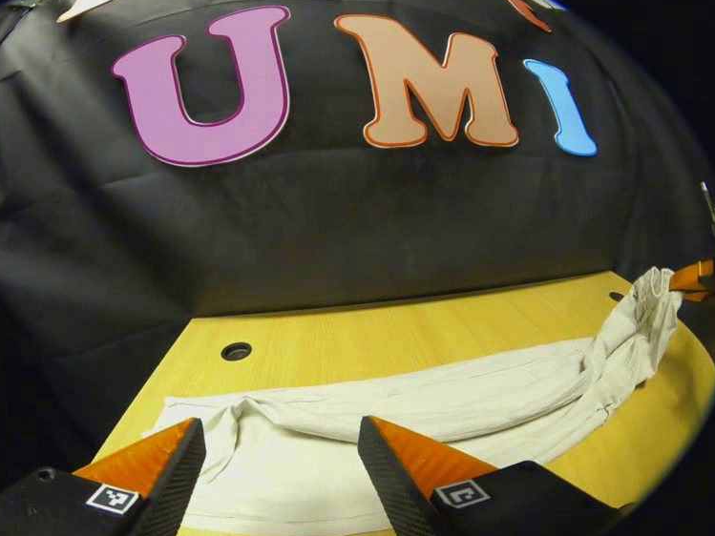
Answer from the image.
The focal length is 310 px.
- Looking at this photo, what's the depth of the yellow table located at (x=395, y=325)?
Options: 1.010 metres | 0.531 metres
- 0.531 metres
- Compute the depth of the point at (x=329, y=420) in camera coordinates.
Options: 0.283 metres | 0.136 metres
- 0.283 metres
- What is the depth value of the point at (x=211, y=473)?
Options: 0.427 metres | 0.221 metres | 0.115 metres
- 0.221 metres
